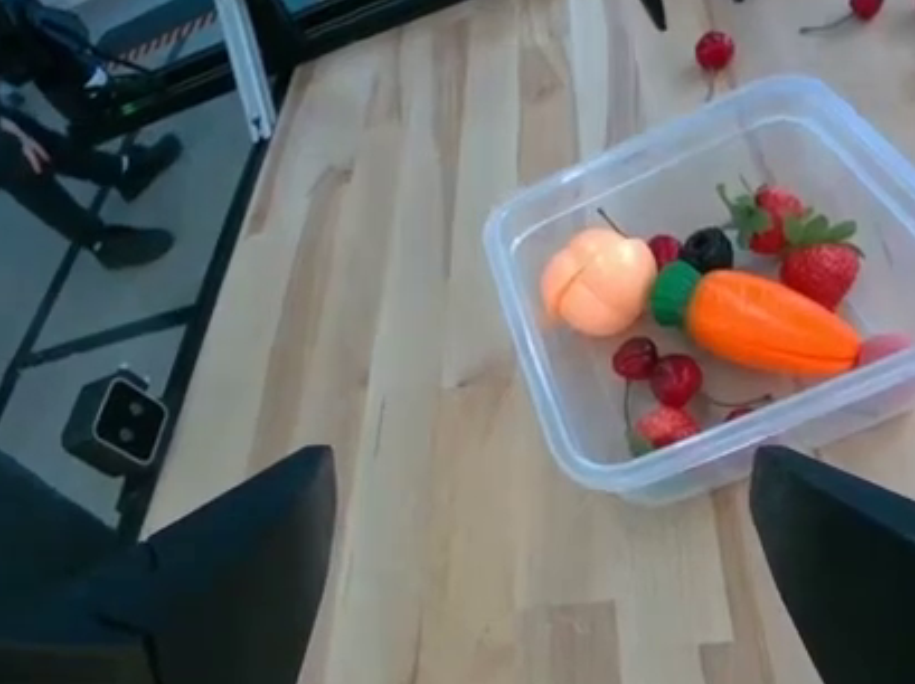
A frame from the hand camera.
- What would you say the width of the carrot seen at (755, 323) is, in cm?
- 3.7 cm wide.
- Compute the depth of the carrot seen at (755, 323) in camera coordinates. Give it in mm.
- Around 300 mm.
